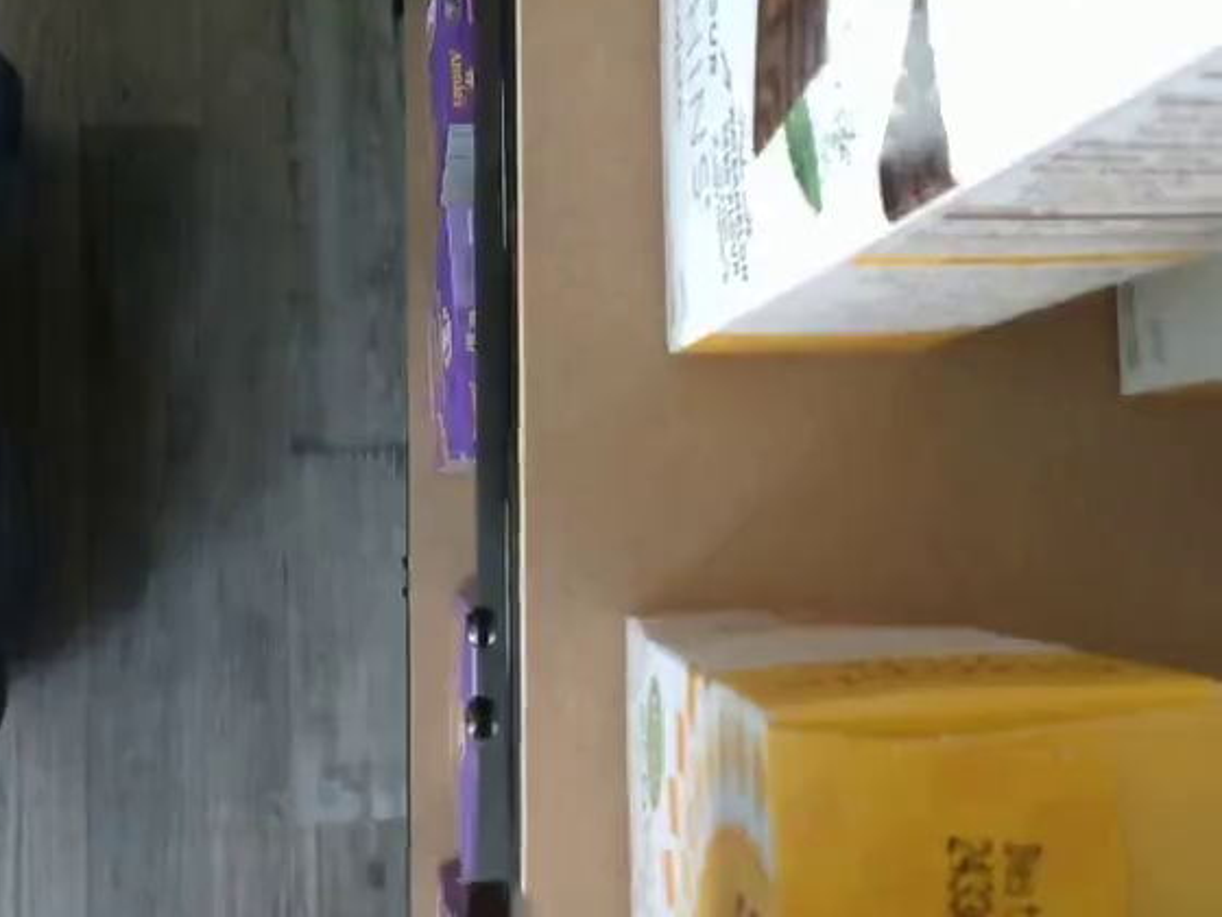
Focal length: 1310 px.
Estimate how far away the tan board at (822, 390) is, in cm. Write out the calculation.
True size ≈ 12.2 cm
Edges: (526, 393), (1116, 388)
Apparent size = √((1116 − 526)² + (393 − 388)²) = 590 px
Depth = focal length × true size / apparent size = 1310 × 12.2 / 590 = 27.1 cm
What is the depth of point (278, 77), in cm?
99.2
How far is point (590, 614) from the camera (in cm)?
25.5
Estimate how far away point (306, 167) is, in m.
0.99
